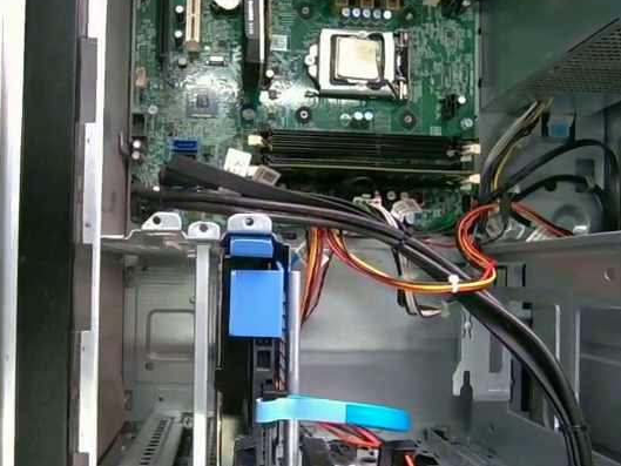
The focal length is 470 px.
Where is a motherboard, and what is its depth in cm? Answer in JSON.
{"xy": [341, 88], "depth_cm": 32.3}
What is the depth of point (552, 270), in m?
0.253
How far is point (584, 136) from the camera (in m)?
0.348
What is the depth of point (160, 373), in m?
0.331
